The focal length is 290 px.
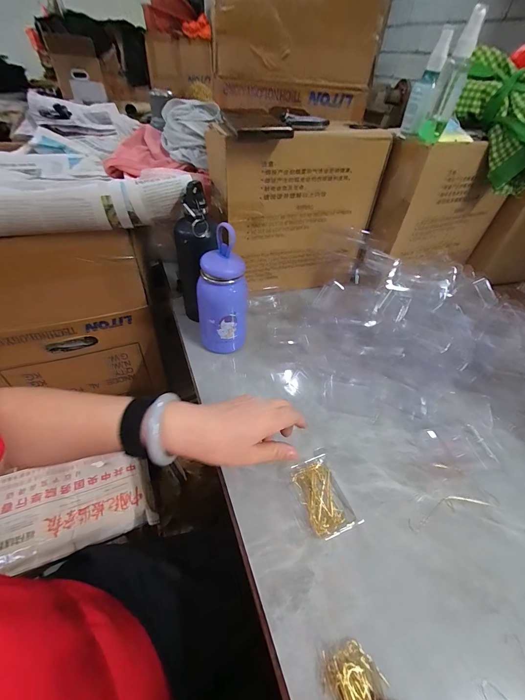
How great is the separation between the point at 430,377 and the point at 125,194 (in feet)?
1.74

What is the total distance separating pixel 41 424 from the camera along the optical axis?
27.1cm

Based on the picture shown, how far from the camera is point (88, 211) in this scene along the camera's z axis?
1.343 ft

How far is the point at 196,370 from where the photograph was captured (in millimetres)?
463

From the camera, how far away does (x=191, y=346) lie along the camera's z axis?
0.49m

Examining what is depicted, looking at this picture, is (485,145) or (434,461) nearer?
(434,461)

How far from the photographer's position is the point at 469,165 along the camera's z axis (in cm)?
49.3

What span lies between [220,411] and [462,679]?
29.3 cm

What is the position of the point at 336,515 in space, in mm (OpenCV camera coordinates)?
(78, 176, 310)

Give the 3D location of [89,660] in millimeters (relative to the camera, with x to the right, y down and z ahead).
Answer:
(-136, 243, 229)

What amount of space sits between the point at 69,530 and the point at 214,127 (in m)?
0.74

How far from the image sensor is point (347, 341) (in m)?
0.49

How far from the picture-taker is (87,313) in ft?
1.77

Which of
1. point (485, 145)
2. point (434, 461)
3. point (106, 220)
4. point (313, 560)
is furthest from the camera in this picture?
point (485, 145)

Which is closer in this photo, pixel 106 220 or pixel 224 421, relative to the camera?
pixel 224 421

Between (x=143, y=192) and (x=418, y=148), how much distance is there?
0.42 meters

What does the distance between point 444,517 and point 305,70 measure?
789 mm

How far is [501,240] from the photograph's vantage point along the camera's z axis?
64.4 cm

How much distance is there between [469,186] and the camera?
525 millimetres

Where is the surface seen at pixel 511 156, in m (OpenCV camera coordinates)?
(0.406, -0.316, 0.477)

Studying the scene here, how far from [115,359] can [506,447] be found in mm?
706

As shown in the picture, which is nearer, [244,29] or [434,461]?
[434,461]

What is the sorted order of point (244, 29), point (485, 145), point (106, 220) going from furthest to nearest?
point (244, 29)
point (485, 145)
point (106, 220)
